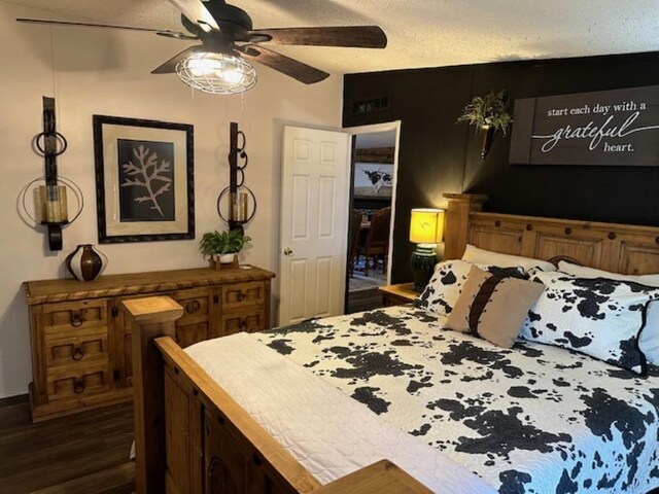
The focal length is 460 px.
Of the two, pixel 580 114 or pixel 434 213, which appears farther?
pixel 434 213

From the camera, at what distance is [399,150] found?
4.07 m

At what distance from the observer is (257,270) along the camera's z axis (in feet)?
12.8

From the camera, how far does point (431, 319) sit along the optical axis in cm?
279

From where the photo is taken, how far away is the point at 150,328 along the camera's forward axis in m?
1.98

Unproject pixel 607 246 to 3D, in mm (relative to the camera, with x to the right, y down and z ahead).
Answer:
(1633, -3, 2723)

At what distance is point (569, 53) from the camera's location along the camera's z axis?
2.86 metres

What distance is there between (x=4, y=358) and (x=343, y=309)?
115 inches

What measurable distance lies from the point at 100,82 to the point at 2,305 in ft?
5.44

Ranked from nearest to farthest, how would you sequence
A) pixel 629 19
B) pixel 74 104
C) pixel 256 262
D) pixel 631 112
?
pixel 629 19 < pixel 631 112 < pixel 74 104 < pixel 256 262

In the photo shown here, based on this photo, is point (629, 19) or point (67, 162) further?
point (67, 162)

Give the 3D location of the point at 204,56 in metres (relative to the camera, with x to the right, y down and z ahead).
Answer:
(-0.54, -0.83, 2.00)

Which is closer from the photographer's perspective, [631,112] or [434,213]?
[631,112]

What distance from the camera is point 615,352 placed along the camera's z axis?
2.17 m

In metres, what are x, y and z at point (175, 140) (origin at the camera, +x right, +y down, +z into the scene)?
(-1.21, -0.84, 3.65)

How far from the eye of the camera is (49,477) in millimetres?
2420

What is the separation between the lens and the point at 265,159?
416 cm

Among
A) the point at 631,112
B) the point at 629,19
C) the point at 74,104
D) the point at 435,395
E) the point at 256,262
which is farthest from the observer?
the point at 256,262

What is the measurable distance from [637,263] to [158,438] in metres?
2.65

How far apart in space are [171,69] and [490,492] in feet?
7.49

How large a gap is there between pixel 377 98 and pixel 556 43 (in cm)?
174

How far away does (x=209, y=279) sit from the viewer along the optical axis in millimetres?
3488

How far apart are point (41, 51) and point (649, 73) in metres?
3.74
